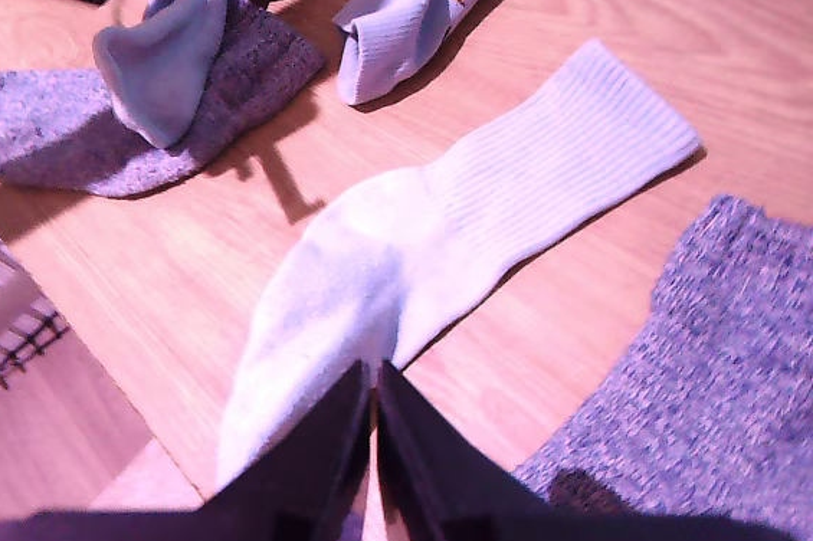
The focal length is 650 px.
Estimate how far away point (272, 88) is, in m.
0.339
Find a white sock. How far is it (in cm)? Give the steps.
Pixel: (415, 243)
Endpoints: (234, 382), (641, 82)
Span in pixels = sqrt((641 - 234)^2 + (382 - 82)^2) = 506 px
Actual span: about 20.2 cm
Distance from the camera = focal length * actual span / span in pixels = 650 * 20.2 / 506 = 25.9 cm
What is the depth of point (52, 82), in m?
0.398
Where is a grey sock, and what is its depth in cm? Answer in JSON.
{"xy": [41, 128], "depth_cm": 38.3}
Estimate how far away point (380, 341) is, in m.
0.249
